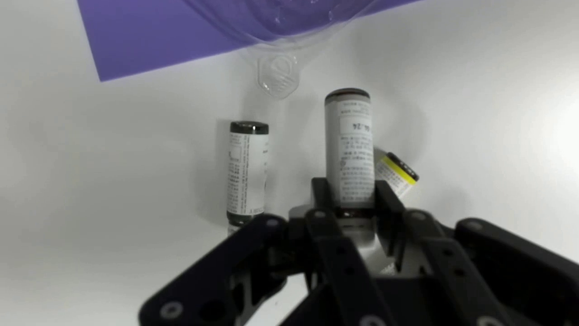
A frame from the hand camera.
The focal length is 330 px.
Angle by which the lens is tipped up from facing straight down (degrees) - 13°
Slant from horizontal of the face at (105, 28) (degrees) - 0°
